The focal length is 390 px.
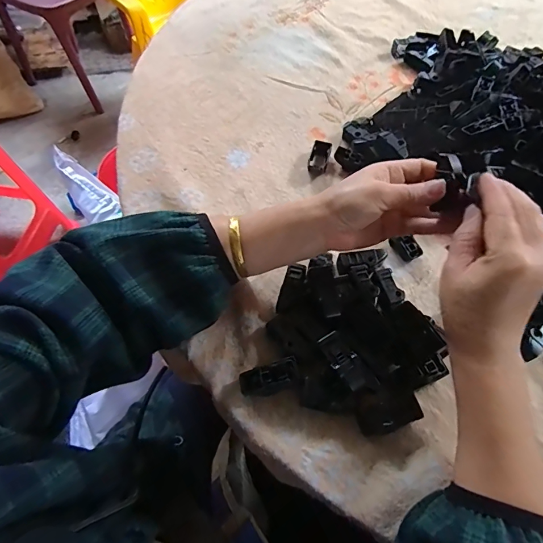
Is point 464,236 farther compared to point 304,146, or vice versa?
point 304,146

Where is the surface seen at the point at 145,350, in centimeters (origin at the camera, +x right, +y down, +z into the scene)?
(-10.6, 6.6, 33.7)

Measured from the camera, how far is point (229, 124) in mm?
497

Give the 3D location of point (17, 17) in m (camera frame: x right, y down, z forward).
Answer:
(-1.270, -1.275, 1.951)

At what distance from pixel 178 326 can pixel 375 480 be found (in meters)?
0.197

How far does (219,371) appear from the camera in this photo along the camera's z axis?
343mm

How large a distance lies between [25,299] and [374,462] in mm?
287

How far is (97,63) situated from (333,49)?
6.344ft

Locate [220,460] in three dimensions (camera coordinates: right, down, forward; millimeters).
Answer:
(-72, 266, 564)

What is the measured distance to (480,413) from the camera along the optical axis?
10.15 inches

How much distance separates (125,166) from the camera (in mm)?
465

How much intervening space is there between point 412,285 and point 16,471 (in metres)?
0.341

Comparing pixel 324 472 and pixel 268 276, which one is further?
pixel 268 276

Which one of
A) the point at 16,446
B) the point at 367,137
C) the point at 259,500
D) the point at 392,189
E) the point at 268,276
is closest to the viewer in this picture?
the point at 16,446

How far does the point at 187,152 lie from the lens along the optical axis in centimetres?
47.1

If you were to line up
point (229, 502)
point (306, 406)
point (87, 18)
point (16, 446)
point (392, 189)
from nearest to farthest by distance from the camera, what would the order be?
point (16, 446), point (392, 189), point (306, 406), point (229, 502), point (87, 18)

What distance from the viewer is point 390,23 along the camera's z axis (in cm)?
63.3

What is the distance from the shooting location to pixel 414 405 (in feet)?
1.044

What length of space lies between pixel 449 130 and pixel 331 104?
0.168 meters

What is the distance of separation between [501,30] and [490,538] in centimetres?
74.3

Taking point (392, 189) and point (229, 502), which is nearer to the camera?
point (392, 189)

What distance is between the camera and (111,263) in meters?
0.299

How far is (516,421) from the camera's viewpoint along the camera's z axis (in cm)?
24.6
